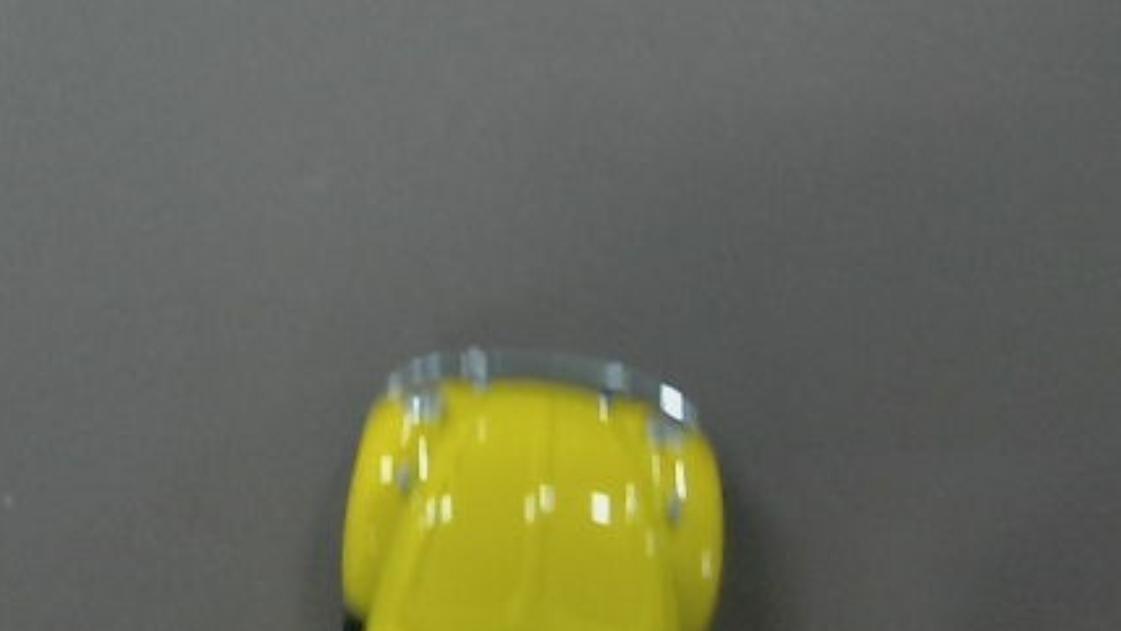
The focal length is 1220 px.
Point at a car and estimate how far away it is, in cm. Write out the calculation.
Pixel: (532, 517)
Edge pixels: (341, 564), (720, 591)
Apparent size = √((720 - 341)² + (591 - 564)²) = 380 px
True size ≈ 4.9 cm
Depth = focal length × true size / apparent size = 1220 × 4.9 / 380 = 15.7 cm
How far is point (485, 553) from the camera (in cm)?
14.7
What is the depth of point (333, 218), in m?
0.191
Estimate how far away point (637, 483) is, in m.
0.157
